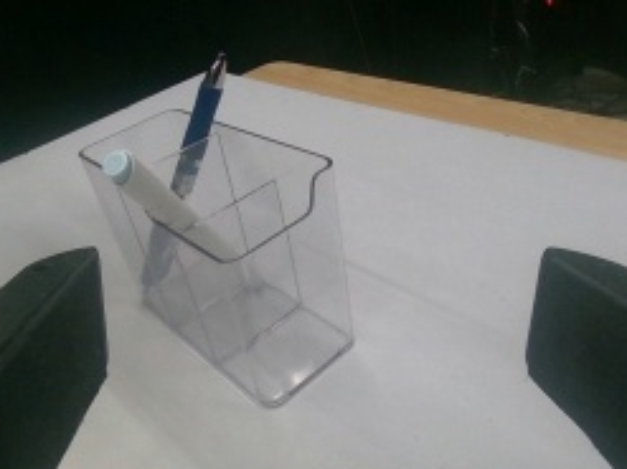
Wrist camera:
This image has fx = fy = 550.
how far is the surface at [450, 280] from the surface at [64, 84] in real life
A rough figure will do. about 38 in
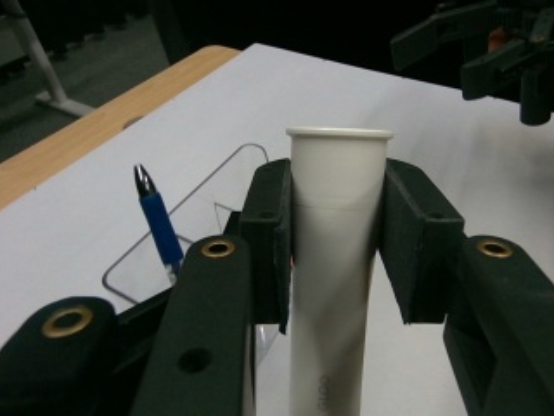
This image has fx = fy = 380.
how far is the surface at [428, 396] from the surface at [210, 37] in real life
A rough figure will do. about 53 in
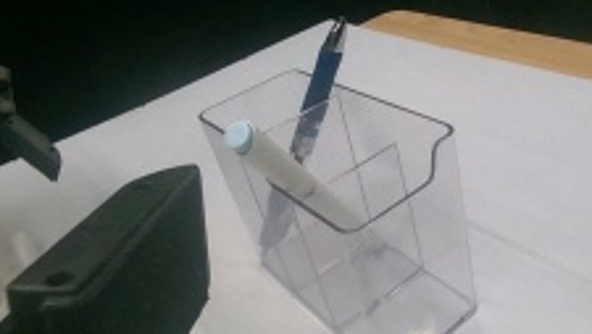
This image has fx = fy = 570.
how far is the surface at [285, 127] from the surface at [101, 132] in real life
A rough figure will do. about 14 in
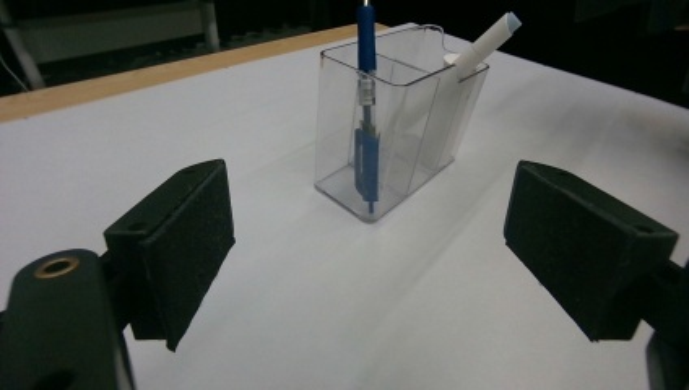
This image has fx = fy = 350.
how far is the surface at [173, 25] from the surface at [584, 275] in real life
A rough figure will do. about 76 in
